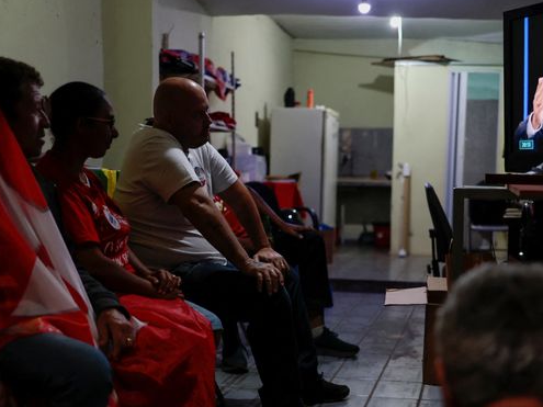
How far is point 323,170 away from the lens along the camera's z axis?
7807mm

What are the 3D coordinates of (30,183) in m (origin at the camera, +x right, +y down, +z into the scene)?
(-0.52, -0.04, 1.69)

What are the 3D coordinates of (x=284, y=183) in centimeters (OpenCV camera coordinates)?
(11, -16, 620)

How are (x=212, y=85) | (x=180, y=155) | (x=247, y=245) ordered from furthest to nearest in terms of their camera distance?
(x=212, y=85) → (x=247, y=245) → (x=180, y=155)

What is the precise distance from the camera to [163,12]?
477 centimetres

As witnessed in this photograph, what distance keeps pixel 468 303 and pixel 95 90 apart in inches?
68.6

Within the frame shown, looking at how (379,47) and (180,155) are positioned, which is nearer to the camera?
(180,155)

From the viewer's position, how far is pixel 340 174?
31.2 ft

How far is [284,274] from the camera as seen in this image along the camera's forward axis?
8.55 ft

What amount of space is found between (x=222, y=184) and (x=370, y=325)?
5.49ft

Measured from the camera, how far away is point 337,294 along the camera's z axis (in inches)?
211

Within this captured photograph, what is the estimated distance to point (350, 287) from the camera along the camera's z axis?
569 centimetres

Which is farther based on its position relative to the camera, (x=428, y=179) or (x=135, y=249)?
(x=428, y=179)

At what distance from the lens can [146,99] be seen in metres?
4.50

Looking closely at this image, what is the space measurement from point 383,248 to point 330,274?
7.96 ft

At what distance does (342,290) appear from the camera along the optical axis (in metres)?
5.58

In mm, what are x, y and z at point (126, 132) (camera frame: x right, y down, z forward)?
(-853, -420, 4571)

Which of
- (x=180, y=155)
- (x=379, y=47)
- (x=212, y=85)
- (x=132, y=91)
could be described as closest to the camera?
(x=180, y=155)

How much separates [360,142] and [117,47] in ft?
17.5

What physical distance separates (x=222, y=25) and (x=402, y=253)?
320cm

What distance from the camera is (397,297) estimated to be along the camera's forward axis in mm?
2713

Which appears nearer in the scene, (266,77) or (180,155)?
(180,155)

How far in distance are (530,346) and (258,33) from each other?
7.28m
